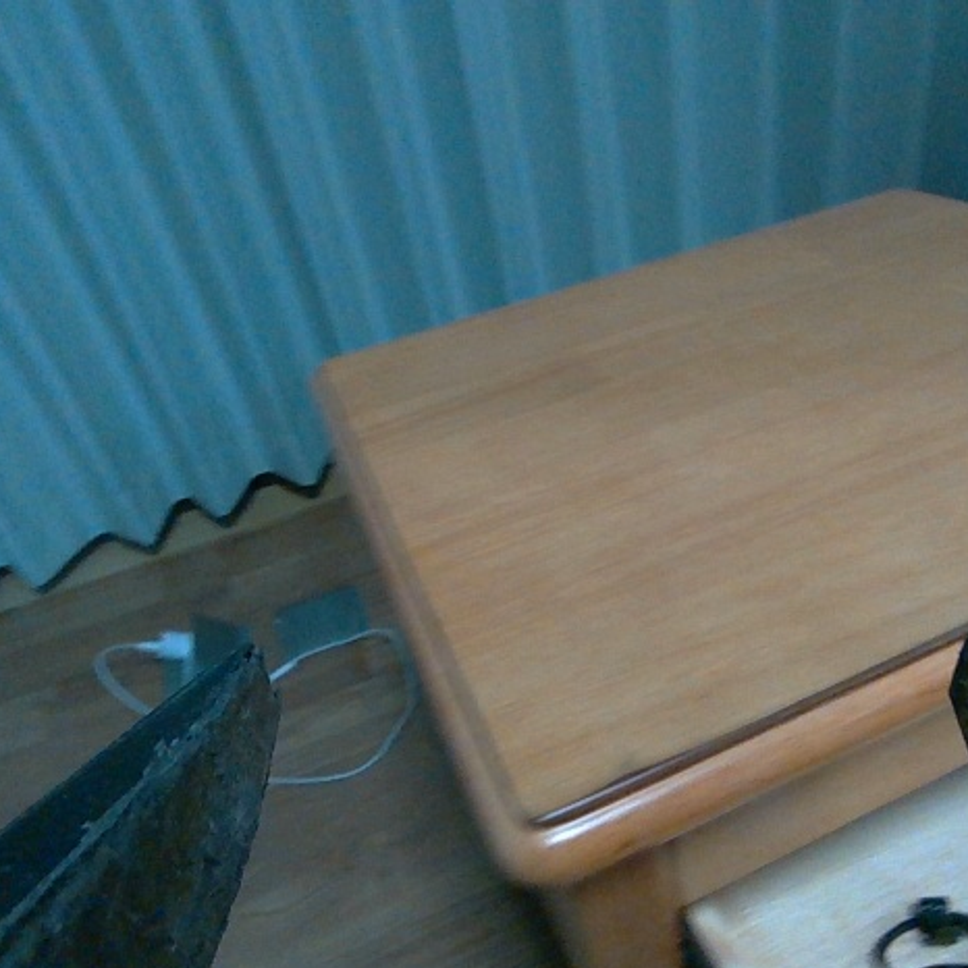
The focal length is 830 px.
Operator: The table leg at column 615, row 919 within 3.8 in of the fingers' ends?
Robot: No
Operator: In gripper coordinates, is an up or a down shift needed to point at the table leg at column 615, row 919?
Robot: Down
